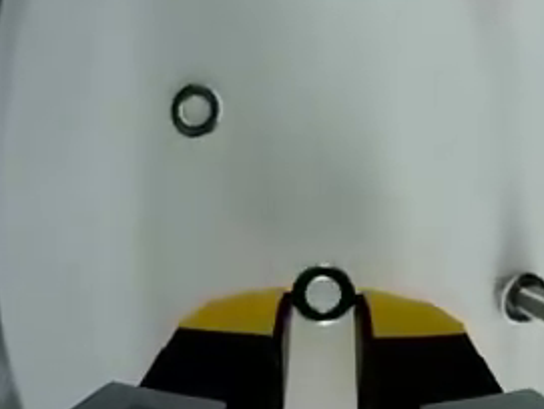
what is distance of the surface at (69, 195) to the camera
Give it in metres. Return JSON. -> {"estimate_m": 0.156}
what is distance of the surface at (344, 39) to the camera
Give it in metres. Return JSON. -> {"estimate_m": 0.141}
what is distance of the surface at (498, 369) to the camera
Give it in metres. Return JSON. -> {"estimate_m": 0.141}
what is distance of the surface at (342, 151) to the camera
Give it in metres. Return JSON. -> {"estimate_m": 0.143}
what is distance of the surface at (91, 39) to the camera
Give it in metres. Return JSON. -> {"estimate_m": 0.152}
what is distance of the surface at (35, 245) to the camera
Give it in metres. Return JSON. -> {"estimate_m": 0.159}
